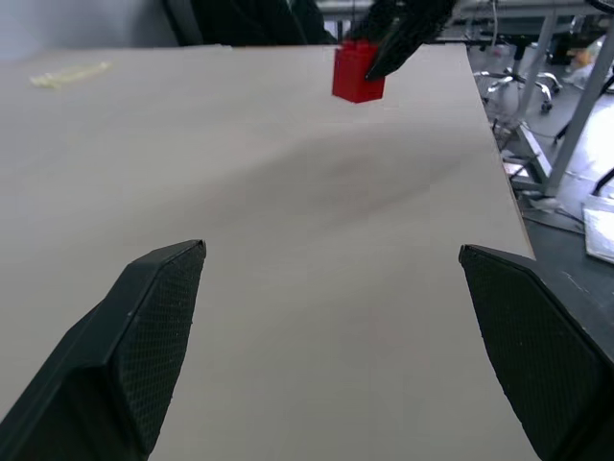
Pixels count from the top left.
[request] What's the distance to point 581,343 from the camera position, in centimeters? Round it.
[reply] 6
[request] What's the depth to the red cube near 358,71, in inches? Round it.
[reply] 13
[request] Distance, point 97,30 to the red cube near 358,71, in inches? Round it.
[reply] 32
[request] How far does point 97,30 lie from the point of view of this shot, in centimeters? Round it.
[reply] 85
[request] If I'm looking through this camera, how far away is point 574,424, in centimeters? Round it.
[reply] 6
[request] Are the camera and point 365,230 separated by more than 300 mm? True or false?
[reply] False.
